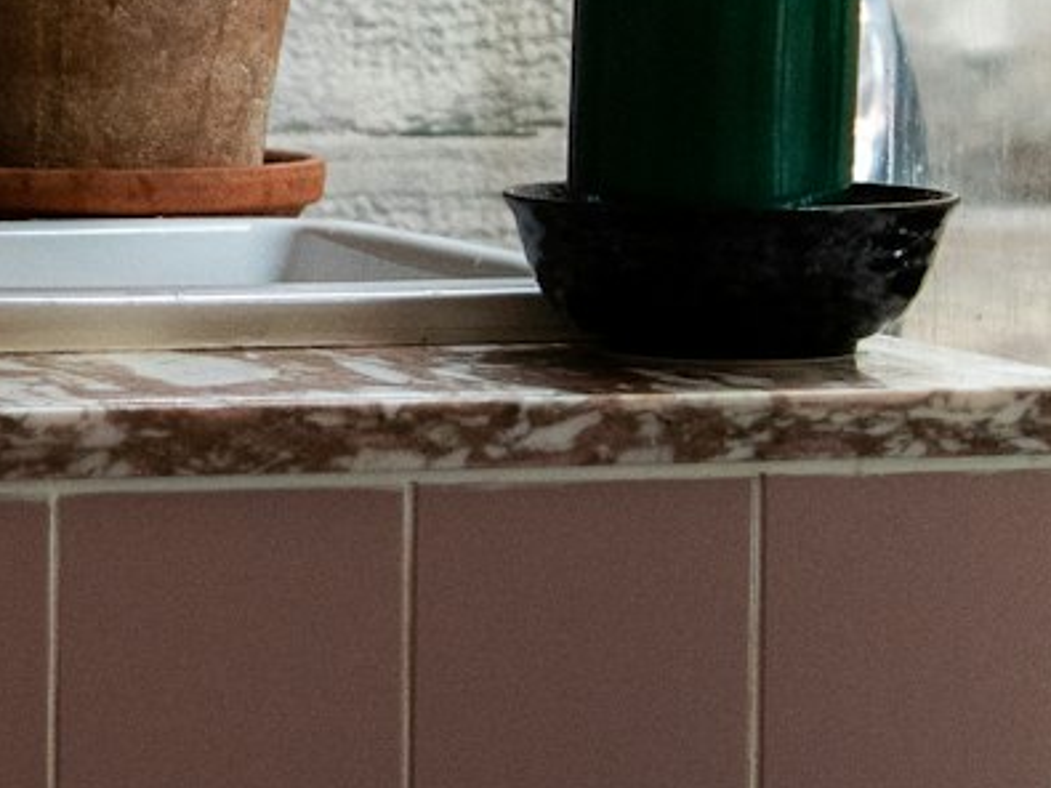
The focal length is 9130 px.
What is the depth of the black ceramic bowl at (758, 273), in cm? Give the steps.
Edges: (507, 204), (954, 204)
True span ≈ 16.0 cm
Span in pixels = 954 − 507 = 447 px
Depth = focal length × true span / span in pixels = 9130 × 16.0 / 447 = 326.8 cm
